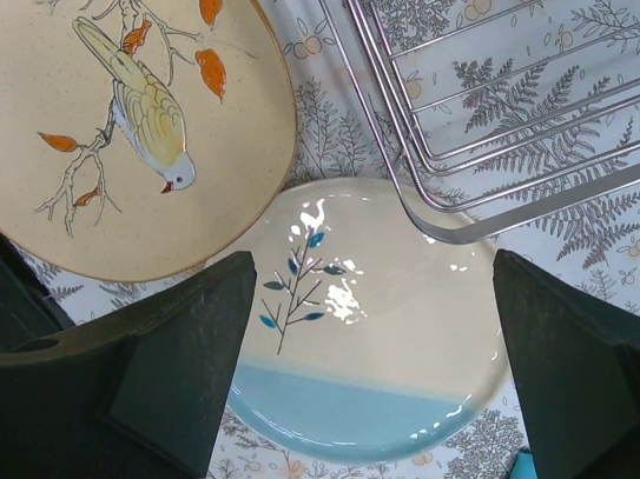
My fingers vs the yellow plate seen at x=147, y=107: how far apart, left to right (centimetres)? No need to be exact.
Looks like 13 cm to the left.
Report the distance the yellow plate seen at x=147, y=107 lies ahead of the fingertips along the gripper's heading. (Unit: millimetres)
Around 126 mm forward.
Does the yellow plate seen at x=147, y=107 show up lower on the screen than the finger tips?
No.
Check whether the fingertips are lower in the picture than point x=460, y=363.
No.
